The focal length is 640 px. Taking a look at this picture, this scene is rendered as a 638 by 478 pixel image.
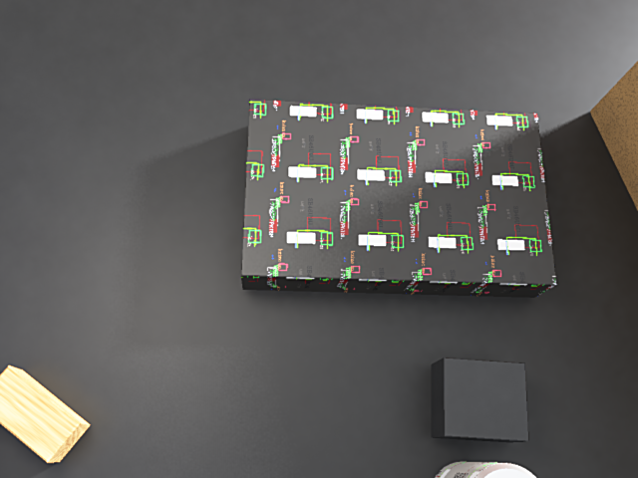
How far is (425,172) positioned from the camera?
64.5 centimetres

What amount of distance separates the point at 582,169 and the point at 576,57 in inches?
5.90

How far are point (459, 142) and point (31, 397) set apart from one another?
0.473 m

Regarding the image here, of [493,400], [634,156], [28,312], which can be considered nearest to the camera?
[493,400]

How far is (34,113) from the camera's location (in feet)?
2.268

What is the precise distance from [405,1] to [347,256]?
35.7 centimetres

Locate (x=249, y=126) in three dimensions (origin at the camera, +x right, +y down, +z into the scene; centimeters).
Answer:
(-7.0, -11.3, 64.5)

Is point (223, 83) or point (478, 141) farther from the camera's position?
point (223, 83)

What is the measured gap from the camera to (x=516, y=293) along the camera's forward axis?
65.2cm

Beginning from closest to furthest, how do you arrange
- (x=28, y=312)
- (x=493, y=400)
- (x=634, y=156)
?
1. (x=493, y=400)
2. (x=28, y=312)
3. (x=634, y=156)

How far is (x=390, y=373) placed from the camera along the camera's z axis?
63.2 cm

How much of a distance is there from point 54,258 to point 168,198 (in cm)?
12.8

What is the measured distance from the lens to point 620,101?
69.3 centimetres

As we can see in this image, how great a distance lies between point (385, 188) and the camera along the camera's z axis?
63.5 cm

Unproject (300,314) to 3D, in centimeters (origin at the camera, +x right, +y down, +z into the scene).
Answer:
(-1.9, 7.6, 64.4)

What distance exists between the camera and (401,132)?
0.657 metres

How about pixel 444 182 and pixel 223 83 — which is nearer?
pixel 444 182

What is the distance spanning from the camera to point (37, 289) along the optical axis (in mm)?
631

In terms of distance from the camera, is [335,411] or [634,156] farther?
[634,156]

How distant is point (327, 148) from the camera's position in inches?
25.37

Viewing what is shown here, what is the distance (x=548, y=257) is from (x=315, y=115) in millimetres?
272

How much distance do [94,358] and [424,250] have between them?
0.334m

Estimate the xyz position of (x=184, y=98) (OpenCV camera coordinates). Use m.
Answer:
(-0.149, -0.157, 0.712)
